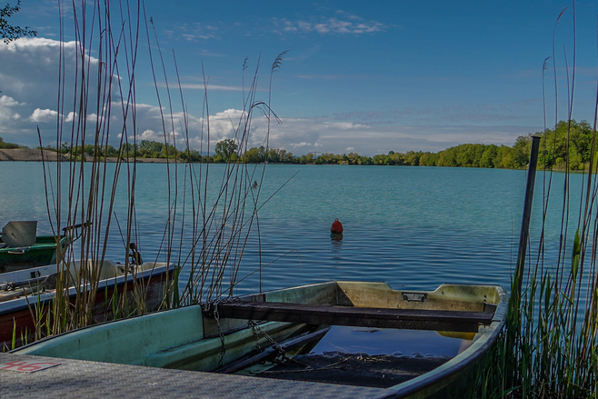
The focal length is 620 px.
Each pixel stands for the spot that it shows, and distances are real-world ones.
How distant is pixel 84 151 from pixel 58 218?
1.63 feet

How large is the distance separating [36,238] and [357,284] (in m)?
3.99

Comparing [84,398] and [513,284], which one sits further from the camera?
[513,284]

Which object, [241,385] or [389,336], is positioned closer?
[241,385]

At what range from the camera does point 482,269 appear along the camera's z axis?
11026mm

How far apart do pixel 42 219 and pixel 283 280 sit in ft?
39.7

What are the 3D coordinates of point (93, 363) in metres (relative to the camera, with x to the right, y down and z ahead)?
(-0.68, 0.54, 2.13)

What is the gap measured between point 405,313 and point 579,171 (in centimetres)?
180

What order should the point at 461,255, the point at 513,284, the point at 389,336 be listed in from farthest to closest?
the point at 461,255, the point at 389,336, the point at 513,284

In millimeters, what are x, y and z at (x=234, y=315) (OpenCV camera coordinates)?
(-348, 647, 3498)

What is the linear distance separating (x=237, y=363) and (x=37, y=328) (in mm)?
1104

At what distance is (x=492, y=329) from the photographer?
289 cm

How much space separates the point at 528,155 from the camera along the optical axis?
164 inches

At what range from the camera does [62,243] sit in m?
3.81

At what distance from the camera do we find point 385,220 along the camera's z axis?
1841cm

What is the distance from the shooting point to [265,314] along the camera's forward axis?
11.2 feet

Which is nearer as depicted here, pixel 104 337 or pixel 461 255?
pixel 104 337

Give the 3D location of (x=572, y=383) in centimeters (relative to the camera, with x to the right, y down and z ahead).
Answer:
(135, 90, 296)

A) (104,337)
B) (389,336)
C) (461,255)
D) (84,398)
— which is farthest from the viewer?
(461,255)

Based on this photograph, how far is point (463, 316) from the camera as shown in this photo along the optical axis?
3.11 meters

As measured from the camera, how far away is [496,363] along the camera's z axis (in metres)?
2.95

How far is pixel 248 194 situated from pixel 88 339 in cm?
219

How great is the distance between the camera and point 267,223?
17.4m
